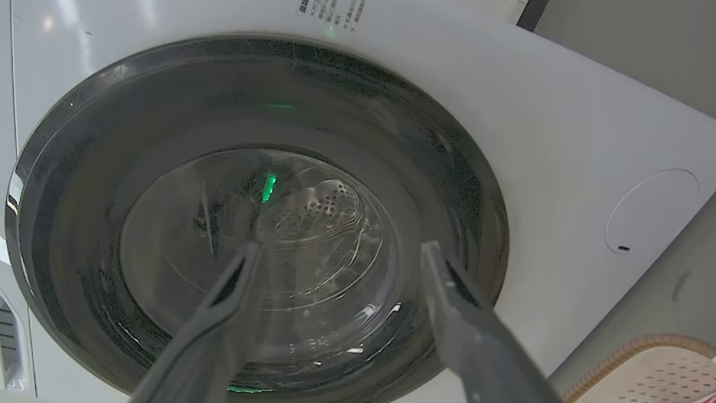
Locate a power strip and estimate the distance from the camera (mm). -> power strip not visible
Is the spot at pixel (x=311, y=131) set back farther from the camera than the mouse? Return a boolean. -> not in the image
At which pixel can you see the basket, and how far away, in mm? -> (x=655, y=380), 399 mm
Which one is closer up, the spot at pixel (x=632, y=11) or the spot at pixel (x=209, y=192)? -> the spot at pixel (x=209, y=192)
